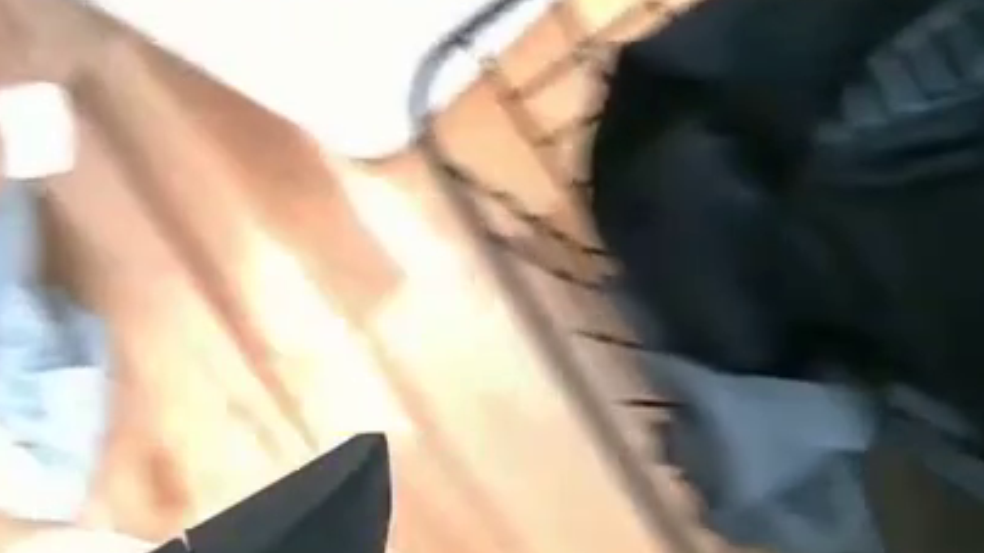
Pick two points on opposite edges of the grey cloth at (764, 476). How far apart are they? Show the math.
True size ≈ 4.3 cm
Edges: (753, 547), (781, 381)
Size in the image = √((781 − 753)² + (547 − 381)²) = 168 px
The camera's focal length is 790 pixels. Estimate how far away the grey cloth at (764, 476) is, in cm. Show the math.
Depth = focal length × true size / size in the image = 790 × 4.3 / 168 = 20.2 cm
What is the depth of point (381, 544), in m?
0.101
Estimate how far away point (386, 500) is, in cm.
10.5
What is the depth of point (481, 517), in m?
0.329
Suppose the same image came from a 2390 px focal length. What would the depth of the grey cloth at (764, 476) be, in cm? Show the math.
Depth = focal length × true size / size in the image = 2390 × 4.3 / 168 = 61.2 cm
